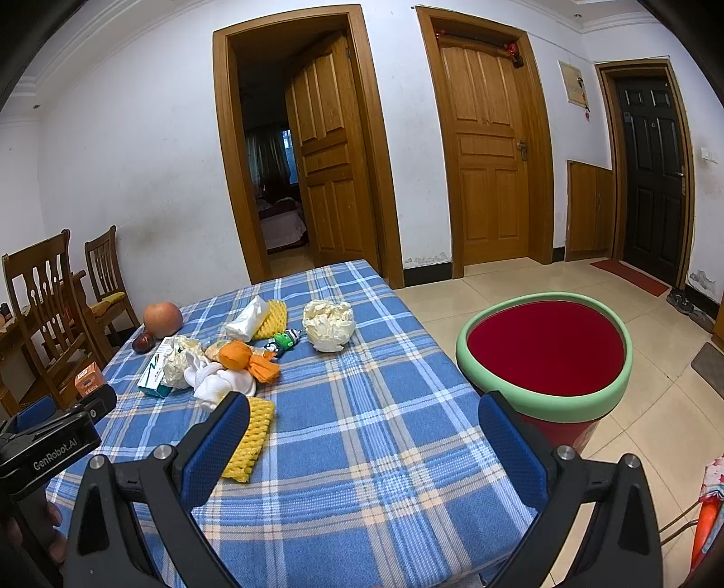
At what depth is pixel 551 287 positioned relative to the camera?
1.559 meters

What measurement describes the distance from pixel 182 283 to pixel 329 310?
176.1cm

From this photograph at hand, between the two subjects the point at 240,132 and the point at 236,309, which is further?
the point at 240,132

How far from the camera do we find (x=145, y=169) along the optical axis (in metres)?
1.212

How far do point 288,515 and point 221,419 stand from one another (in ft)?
0.375

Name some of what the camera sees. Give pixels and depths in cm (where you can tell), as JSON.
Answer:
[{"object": "yellow foam net", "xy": [249, 445]}, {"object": "lone paper wad", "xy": [328, 323], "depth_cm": 30.0}]

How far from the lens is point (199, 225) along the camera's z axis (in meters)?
1.464

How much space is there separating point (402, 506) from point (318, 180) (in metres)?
2.259

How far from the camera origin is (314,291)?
479mm

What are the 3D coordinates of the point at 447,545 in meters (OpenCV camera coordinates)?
(0.049, 0.134, 0.113)

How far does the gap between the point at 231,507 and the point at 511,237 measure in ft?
7.928

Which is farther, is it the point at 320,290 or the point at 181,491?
the point at 320,290

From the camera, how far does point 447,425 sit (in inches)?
7.77

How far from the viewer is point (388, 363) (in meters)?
0.278

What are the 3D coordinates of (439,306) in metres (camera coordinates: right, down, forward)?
(0.439, -0.042, 1.545)

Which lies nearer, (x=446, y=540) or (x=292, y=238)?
(x=446, y=540)

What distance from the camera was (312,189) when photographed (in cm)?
211.8

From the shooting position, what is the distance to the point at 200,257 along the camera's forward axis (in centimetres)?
155.1
